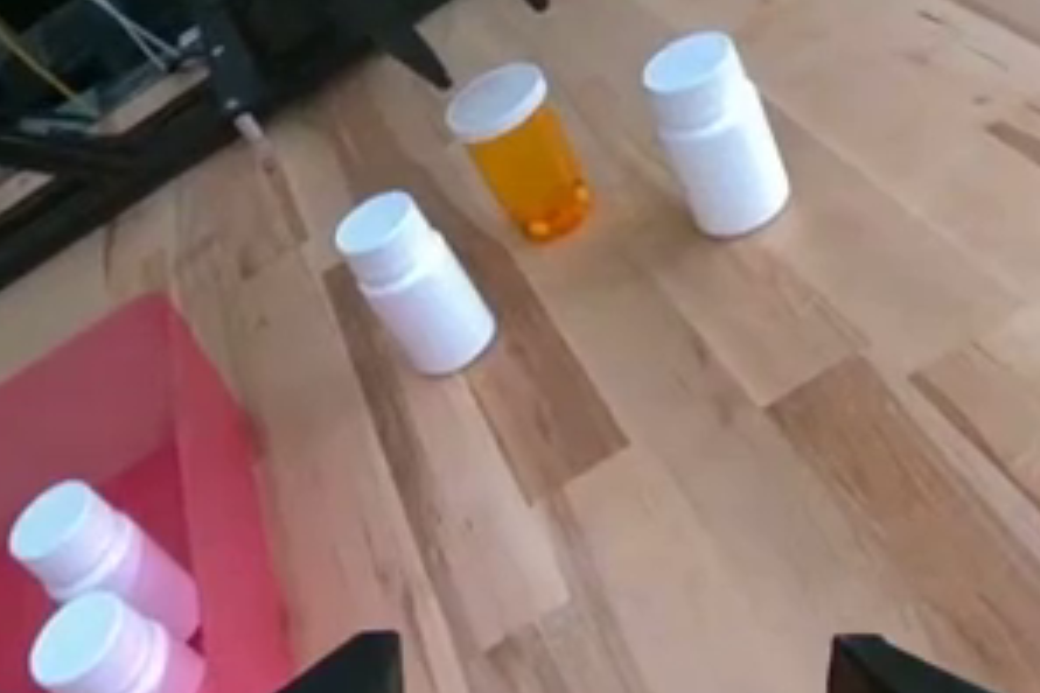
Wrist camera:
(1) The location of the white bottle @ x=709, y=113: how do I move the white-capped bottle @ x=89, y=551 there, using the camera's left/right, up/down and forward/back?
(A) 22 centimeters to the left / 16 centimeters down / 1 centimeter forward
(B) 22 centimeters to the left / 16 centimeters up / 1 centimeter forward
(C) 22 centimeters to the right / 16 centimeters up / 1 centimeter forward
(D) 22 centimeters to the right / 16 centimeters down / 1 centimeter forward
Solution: C
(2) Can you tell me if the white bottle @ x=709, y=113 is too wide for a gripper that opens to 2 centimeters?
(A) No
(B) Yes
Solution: B
